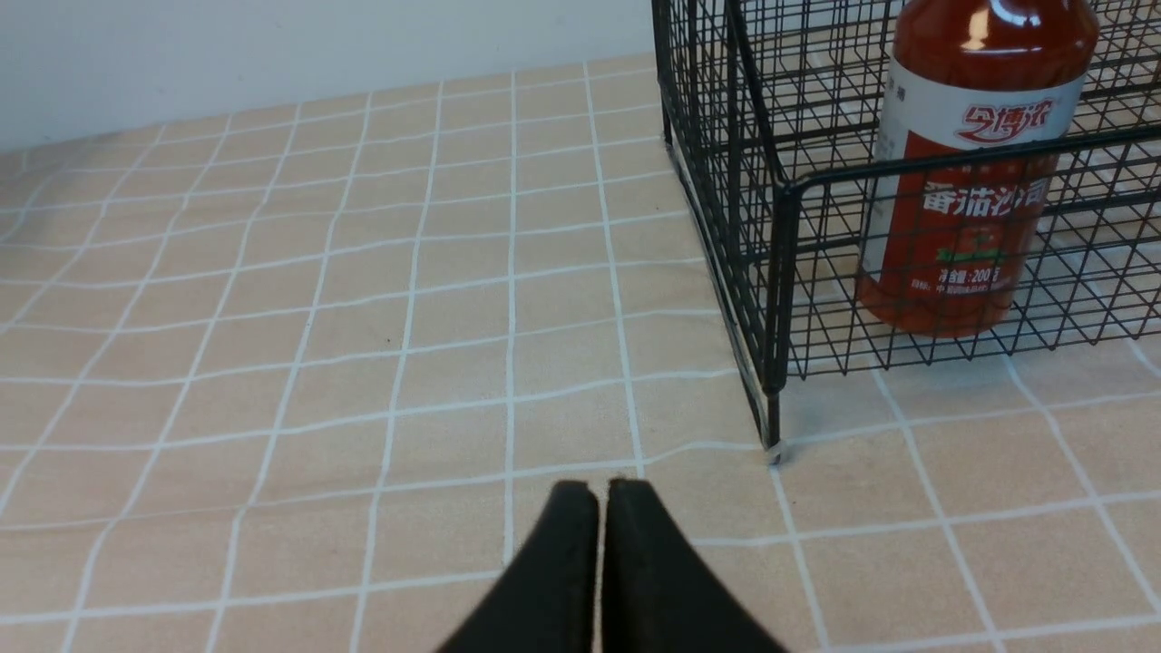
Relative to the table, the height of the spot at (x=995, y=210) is 9.0 centimetres.
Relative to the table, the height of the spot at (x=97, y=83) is 3.3 centimetres.
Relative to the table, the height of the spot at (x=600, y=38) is 1.6 centimetres.
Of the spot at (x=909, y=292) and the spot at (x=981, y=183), the spot at (x=909, y=292) is lower.
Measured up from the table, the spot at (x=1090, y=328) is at 0.0 centimetres.
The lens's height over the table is 23.5 centimetres.
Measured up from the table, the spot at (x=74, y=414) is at 0.0 centimetres.
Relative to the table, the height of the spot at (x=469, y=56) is 1.6 centimetres.
